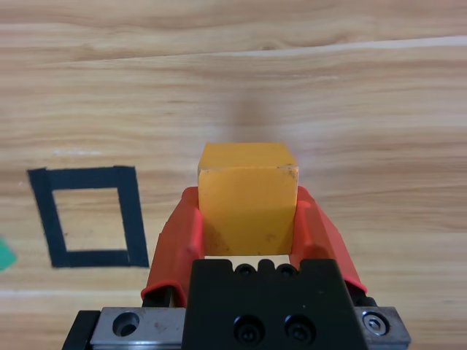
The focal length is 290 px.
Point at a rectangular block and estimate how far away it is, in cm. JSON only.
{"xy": [246, 180], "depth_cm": 11.7}
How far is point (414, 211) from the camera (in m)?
0.24
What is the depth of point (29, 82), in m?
0.23
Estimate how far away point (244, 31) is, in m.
0.21
